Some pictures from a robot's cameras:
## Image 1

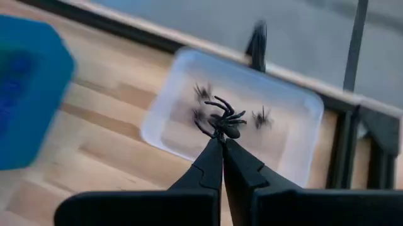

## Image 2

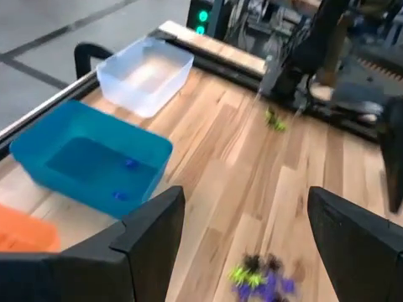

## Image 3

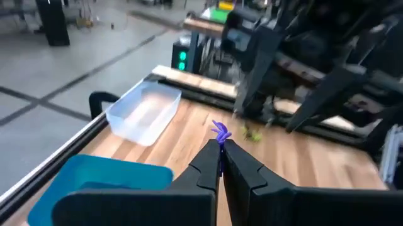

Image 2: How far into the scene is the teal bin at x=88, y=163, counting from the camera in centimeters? 44.3 cm
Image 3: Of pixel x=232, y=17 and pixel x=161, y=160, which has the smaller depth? Pixel x=232, y=17
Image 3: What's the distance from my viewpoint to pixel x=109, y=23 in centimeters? 399.6 cm
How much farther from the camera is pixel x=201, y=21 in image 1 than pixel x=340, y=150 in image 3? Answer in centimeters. 81.1 cm
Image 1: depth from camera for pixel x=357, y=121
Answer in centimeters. 29.0 cm
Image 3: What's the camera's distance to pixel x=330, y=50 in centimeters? 19.5 cm
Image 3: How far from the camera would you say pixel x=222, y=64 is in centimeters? 259.5 cm
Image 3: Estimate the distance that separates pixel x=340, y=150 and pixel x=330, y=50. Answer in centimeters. 51.6 cm
